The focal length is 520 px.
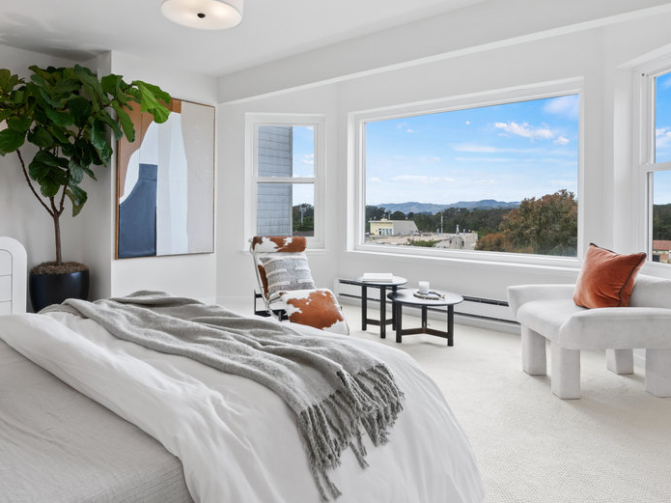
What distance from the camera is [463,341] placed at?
14.1ft

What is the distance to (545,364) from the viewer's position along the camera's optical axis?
3.51m

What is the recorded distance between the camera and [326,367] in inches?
59.0

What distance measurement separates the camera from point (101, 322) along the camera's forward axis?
1.98 meters

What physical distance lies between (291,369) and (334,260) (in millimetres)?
4116

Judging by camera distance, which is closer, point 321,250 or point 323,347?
point 323,347

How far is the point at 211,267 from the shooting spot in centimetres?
516

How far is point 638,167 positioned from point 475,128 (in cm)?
154

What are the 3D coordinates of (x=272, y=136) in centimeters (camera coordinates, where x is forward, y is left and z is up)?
(554, 69, 126)

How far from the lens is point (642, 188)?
380cm

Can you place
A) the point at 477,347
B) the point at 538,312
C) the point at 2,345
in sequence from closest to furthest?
the point at 2,345, the point at 538,312, the point at 477,347

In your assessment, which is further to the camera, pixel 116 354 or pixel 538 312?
pixel 538 312

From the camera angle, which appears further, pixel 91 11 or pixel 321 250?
pixel 321 250

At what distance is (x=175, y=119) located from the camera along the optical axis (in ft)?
15.4

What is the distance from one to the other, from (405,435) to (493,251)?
3.69 m

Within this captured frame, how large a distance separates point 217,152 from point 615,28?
12.1ft

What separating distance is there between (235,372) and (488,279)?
11.8ft

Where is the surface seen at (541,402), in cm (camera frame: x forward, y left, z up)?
(302, -114, -83)

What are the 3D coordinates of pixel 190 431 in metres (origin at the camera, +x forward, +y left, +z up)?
(1.12, 0.31, -0.38)

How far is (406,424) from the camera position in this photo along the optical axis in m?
1.53

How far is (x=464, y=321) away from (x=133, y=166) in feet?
10.8

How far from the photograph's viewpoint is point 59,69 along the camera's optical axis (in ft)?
12.9

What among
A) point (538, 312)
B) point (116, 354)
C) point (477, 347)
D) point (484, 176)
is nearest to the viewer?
point (116, 354)
